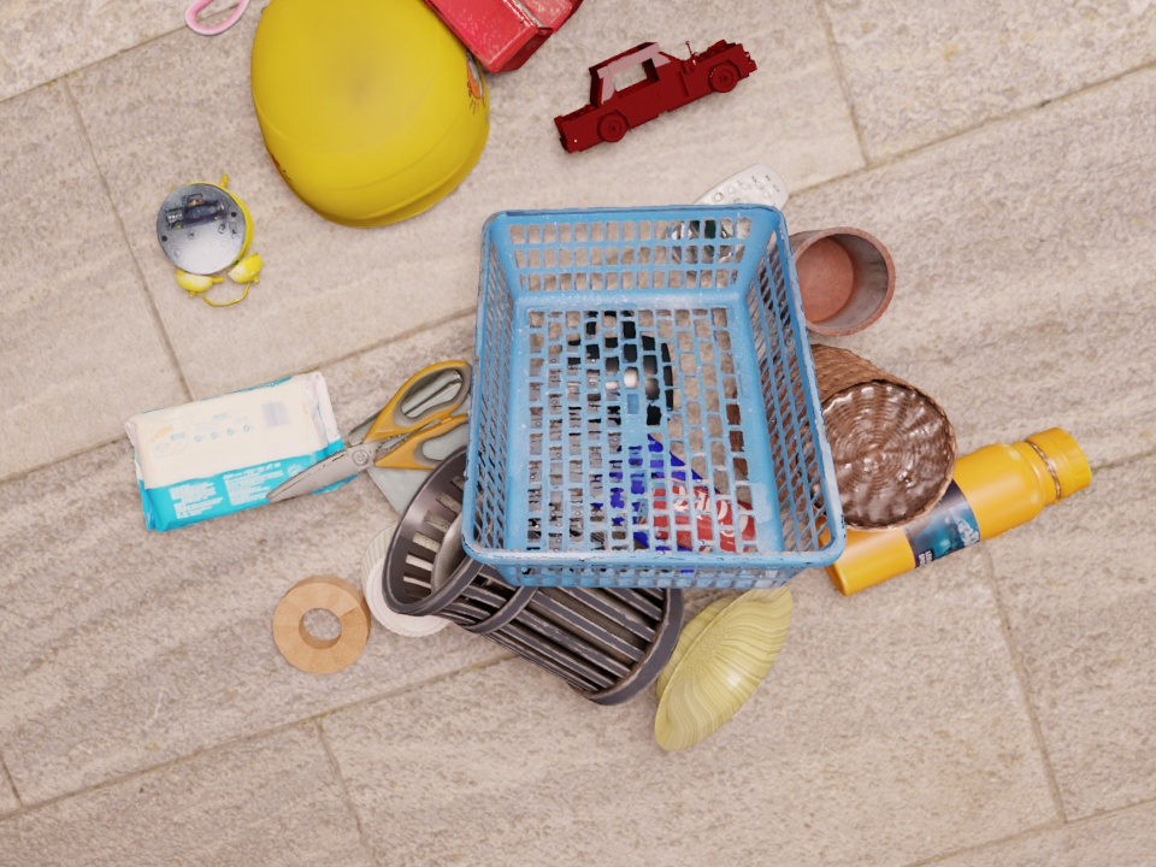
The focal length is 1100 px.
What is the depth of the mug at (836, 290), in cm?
96.4
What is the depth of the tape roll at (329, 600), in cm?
108.9
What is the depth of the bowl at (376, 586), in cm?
105.7
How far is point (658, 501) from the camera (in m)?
0.973
